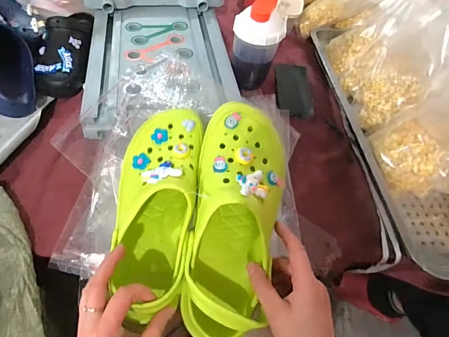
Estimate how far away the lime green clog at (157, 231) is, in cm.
43.2
